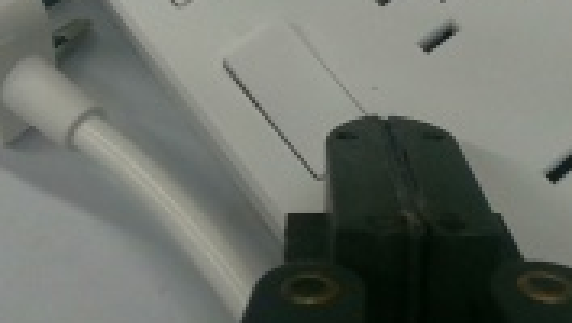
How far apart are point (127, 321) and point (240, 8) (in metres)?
0.064

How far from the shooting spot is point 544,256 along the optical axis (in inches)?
4.25

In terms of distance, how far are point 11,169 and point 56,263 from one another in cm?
2.4

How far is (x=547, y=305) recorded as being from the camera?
2.65 inches

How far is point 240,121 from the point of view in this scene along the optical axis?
0.404 feet

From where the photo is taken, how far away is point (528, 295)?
0.069 meters

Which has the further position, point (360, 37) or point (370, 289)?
point (360, 37)

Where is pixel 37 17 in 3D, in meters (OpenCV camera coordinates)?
(-0.046, -0.027, 0.133)

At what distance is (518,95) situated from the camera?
4.65 inches

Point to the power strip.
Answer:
(541, 24)

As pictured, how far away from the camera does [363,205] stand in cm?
8.0

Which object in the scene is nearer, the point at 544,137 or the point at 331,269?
the point at 331,269

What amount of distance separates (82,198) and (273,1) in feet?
0.187

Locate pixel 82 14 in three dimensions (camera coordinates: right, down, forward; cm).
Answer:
(-4.7, -3.4, 16.3)

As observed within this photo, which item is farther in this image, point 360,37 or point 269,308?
point 360,37

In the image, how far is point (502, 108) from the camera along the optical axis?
0.386 ft

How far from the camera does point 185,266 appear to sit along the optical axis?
0.460ft

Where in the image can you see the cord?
(156,192)

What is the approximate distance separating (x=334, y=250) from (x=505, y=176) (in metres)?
0.048
